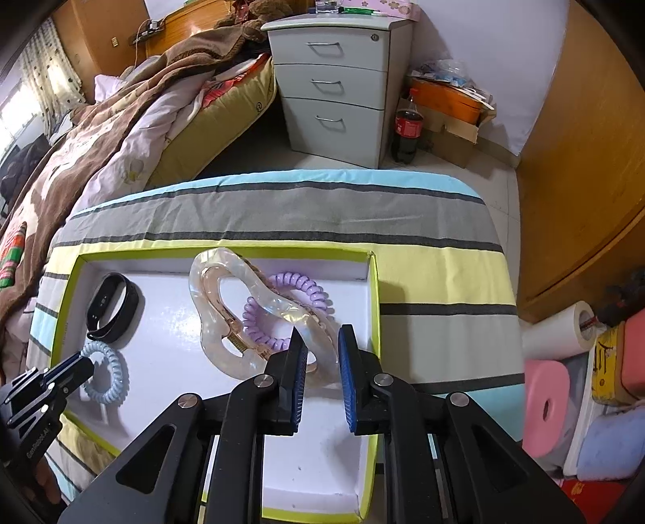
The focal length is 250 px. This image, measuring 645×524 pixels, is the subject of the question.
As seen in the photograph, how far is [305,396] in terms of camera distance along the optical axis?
0.132 meters

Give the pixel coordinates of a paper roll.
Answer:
(564, 330)

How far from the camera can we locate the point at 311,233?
18.2 cm

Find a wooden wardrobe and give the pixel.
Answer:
(584, 161)

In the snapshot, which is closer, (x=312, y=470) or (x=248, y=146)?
(x=312, y=470)

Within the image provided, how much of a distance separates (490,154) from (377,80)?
2.516 ft

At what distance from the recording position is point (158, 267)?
6.51 inches

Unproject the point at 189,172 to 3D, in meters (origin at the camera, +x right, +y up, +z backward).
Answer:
(-0.378, 0.283, -0.602)

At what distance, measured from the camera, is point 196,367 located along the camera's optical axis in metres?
0.142

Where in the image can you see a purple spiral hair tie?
(298, 282)

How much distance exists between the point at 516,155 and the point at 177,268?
1.377m

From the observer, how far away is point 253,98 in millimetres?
658

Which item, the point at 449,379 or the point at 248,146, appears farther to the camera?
the point at 248,146

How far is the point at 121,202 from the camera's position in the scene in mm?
227

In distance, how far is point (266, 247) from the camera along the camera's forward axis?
14.1cm

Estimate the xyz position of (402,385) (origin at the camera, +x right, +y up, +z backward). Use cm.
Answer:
(2.6, -3.7, -7.1)

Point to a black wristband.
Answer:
(115, 306)

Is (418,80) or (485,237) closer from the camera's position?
(485,237)

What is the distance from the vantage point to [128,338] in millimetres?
151

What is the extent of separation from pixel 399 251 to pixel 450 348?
0.076m

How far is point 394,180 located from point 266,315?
0.153 m
